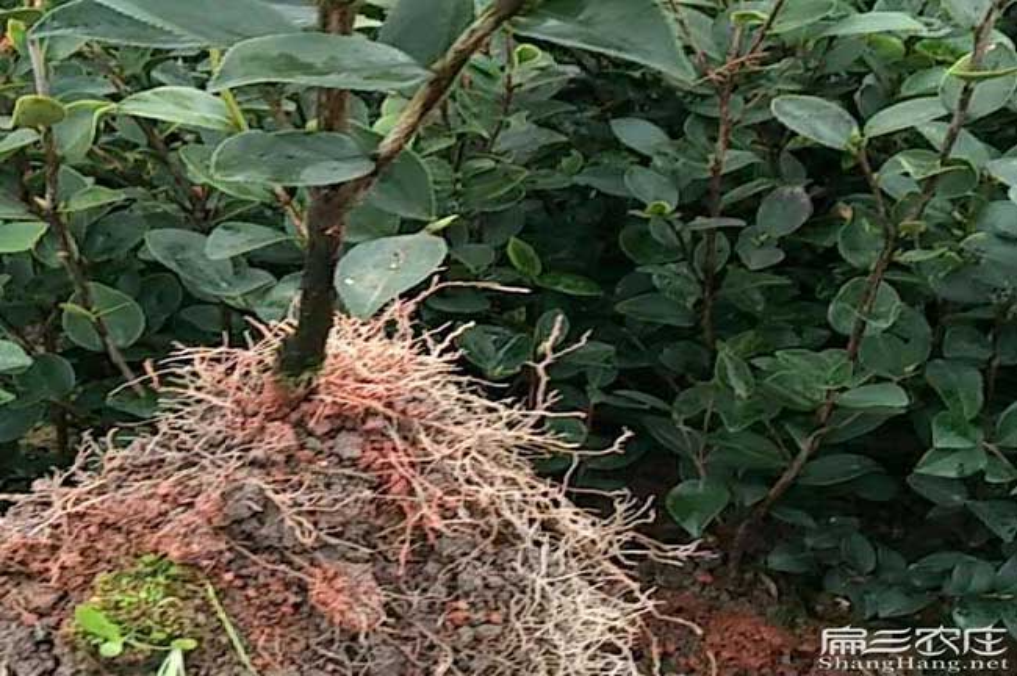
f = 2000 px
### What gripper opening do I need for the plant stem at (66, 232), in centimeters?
0.6 cm

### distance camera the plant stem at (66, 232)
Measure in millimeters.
894 mm

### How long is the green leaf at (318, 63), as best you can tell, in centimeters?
6.1 cm

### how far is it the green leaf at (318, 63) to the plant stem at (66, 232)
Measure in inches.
12.9 in

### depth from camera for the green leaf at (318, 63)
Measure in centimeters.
60.0 cm

